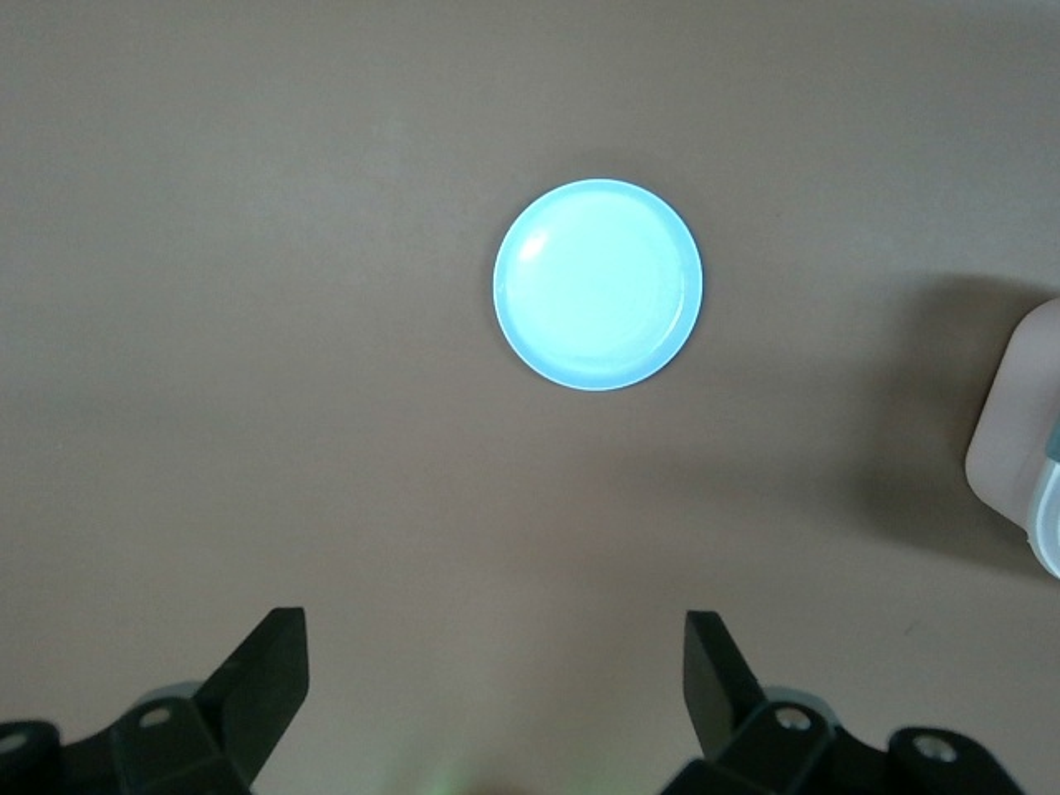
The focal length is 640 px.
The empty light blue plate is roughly 19 cm across.
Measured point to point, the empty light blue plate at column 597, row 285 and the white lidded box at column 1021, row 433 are 36 cm apart.
